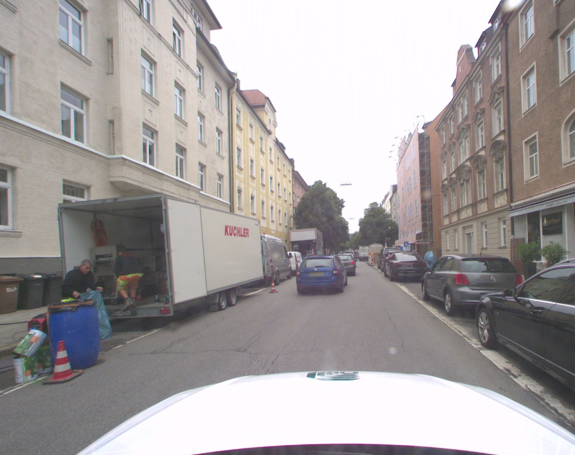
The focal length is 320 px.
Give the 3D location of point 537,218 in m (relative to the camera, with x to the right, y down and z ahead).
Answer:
(12.69, -0.49, 14.65)

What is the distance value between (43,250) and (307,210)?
3737 centimetres

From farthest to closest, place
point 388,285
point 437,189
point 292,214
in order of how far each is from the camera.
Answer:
point 292,214, point 437,189, point 388,285

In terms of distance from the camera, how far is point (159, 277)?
979 centimetres

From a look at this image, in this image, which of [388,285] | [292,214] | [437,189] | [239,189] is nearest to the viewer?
[388,285]

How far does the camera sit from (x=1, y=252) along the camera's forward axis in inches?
426

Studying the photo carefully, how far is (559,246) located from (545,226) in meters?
1.36

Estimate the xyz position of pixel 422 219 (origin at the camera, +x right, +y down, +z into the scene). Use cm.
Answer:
(1818, -107, 4050)

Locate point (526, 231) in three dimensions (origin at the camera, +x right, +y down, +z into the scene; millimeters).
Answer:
(12379, 155, 14995)

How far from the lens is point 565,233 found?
11952 mm

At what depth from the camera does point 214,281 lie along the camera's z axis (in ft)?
29.2

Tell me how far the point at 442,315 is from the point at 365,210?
5957cm

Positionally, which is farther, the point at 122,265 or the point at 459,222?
the point at 459,222

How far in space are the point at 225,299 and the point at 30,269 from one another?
6.83 meters

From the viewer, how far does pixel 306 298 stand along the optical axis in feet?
34.2

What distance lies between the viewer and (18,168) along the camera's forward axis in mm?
11596

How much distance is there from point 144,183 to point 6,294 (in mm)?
7643

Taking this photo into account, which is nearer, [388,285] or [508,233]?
[388,285]

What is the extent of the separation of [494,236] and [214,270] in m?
18.0

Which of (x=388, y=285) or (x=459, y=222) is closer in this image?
(x=388, y=285)

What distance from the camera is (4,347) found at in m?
6.42

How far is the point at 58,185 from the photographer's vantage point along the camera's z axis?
42.2ft

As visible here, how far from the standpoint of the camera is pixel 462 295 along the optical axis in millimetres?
6509
